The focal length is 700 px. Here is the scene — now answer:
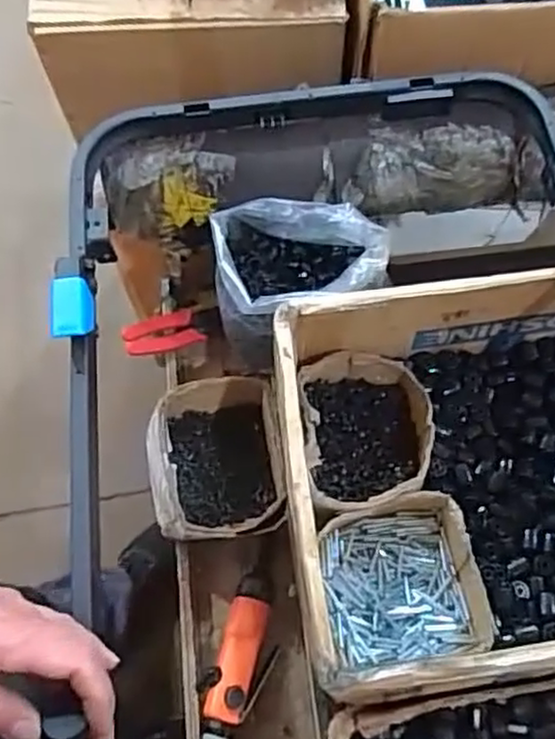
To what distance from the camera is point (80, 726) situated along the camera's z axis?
446mm

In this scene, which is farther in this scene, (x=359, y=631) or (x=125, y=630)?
(x=125, y=630)

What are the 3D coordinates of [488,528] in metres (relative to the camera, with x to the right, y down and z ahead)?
(0.221, 0.166, 0.712)

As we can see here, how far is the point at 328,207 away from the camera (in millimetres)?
731

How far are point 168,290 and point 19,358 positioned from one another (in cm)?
90.5

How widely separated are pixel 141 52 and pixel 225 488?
0.49m

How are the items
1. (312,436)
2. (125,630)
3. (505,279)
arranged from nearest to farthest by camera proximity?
(505,279) → (312,436) → (125,630)

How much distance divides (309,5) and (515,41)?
0.23 m

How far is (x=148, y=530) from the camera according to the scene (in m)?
1.39

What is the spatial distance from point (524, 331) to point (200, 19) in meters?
0.49

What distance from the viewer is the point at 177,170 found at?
0.74m

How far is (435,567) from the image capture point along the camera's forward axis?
0.71 m

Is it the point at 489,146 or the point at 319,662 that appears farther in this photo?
the point at 489,146

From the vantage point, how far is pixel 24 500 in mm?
1595

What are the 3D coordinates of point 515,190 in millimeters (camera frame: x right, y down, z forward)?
(266, -200, 753)

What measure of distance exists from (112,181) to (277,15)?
256 millimetres

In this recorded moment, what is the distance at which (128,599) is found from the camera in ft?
4.21

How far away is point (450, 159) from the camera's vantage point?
2.396ft

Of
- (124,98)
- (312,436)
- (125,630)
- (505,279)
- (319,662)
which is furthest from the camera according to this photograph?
(125,630)

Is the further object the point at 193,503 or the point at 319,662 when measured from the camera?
the point at 193,503

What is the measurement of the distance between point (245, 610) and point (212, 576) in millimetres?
69

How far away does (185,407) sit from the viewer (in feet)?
2.65

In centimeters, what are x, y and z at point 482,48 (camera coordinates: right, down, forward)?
(22.9, -35.8, 75.3)
